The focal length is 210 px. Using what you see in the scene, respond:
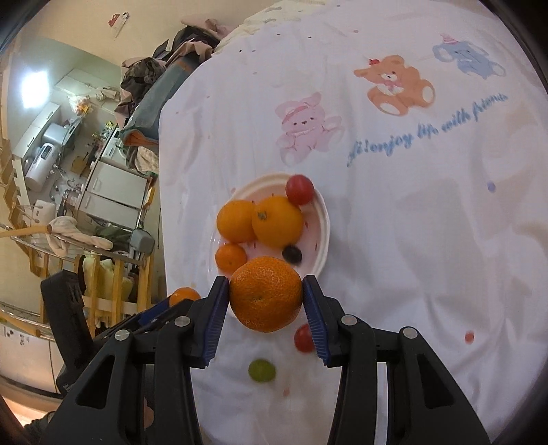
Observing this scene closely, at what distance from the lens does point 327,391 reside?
0.521ft

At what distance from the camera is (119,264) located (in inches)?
51.41

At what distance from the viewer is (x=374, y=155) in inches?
8.05

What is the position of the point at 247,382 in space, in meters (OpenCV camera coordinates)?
(-0.024, 0.201, 0.221)

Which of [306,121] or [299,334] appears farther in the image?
[306,121]

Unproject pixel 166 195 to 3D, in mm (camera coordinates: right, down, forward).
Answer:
(-234, -76, 455)

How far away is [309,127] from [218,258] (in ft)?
0.764

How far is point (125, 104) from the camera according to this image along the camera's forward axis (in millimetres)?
655

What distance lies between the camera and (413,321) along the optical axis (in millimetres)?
140

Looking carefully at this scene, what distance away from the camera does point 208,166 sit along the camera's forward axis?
16.33 inches

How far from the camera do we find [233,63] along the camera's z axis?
50.1cm

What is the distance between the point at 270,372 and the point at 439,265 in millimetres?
211

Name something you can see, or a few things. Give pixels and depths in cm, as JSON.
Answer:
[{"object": "pink-and-white plate", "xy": [324, 219], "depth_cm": 21.7}, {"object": "red tomato", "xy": [300, 189], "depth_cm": 22.3}, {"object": "dark grape", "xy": [292, 254], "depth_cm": 23.6}, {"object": "green grape", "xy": [261, 370], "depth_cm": 20.3}]

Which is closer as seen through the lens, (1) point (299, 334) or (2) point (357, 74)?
(1) point (299, 334)

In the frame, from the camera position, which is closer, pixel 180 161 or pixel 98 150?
pixel 180 161

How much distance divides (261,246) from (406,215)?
188mm

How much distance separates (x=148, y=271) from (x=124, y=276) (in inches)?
27.85

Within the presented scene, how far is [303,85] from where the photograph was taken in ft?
1.045
